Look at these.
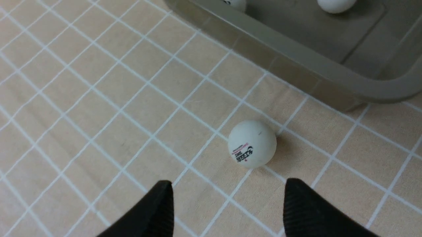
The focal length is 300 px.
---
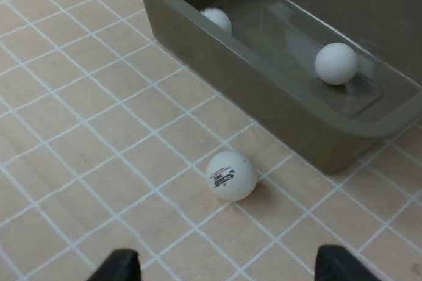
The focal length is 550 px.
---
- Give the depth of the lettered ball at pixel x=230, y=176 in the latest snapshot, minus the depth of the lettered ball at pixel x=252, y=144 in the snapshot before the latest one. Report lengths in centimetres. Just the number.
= 18.7
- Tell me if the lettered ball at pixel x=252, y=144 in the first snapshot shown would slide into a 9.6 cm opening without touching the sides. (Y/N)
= Y
